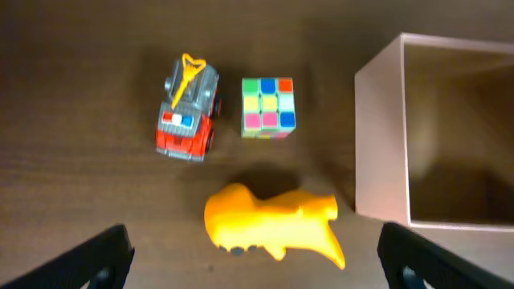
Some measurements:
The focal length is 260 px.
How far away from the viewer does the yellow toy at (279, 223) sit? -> about 25.8 centimetres
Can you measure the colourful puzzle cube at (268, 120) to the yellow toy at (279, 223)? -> about 10.6 centimetres
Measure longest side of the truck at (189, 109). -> about 10.9 centimetres
